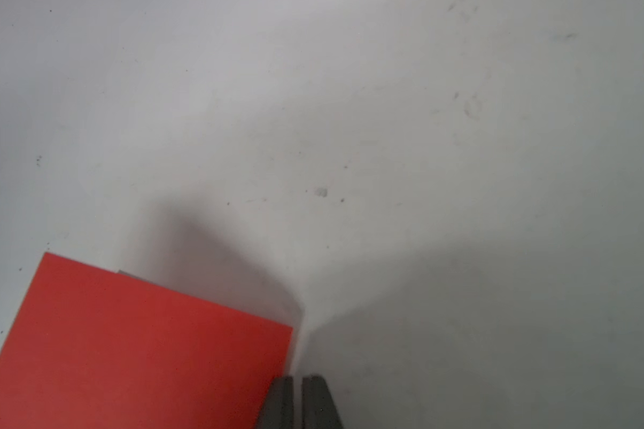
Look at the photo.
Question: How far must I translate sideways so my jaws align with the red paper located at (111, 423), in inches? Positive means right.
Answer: -1.7

